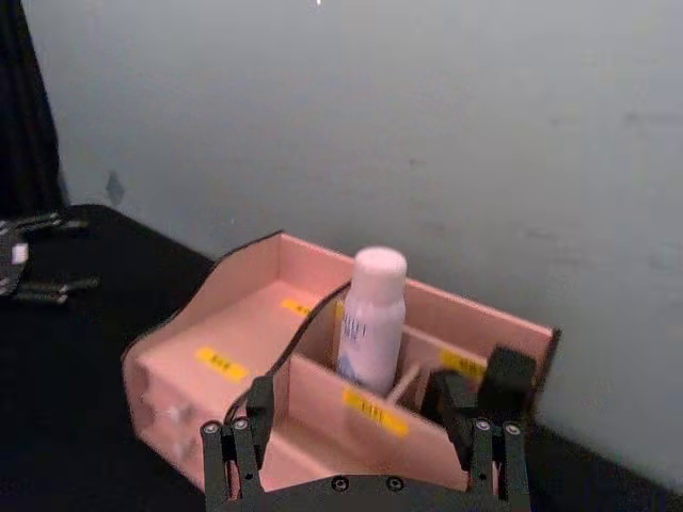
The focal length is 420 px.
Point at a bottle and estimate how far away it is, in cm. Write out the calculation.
Location: (374, 320)
Edges: (363, 386), (383, 247)
Span in the image = √((383 − 363)² + (386 − 247)²) = 140 px
Physical span ≈ 10.0 cm
Distance = focal length × physical span / span in the image = 420 × 10.0 / 140 = 30.0 cm
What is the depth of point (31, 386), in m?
0.403
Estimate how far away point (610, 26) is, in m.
0.293
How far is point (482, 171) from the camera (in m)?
0.380
